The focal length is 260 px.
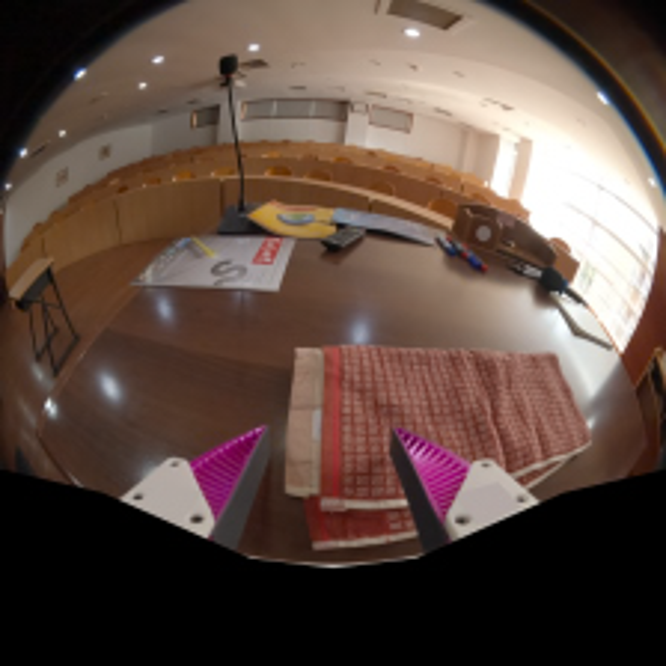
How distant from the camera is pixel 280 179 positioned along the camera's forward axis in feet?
7.095

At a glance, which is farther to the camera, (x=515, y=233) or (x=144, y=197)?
(x=144, y=197)

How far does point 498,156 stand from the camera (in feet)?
13.199

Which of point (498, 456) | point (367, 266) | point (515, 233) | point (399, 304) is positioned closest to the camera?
point (498, 456)

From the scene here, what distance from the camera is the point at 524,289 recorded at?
1.714 feet

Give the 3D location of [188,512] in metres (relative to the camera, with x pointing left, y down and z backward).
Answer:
(0.049, 0.061, -0.060)

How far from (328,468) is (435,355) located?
0.182 metres

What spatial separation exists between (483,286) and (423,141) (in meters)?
6.607

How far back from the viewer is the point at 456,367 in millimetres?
279

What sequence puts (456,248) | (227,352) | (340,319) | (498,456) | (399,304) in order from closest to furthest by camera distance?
1. (498,456)
2. (227,352)
3. (340,319)
4. (399,304)
5. (456,248)

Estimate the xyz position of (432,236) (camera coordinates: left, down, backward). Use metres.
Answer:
(-0.286, -0.276, -0.677)

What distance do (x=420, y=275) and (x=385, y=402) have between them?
0.318 m

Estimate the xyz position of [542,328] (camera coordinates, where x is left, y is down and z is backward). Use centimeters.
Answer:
(-42.3, -0.7, -39.7)

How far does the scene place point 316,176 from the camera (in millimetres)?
2823

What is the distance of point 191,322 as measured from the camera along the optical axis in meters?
0.302

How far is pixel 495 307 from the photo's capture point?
0.421 m

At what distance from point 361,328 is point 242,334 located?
14.8 cm

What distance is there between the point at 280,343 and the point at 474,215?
680 mm

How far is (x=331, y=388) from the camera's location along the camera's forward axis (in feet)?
0.806

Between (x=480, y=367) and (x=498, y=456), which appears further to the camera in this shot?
(x=480, y=367)

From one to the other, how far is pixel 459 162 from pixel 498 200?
9.730ft

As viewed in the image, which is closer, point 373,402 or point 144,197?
point 373,402

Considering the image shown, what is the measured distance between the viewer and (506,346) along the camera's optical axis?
33.7 centimetres
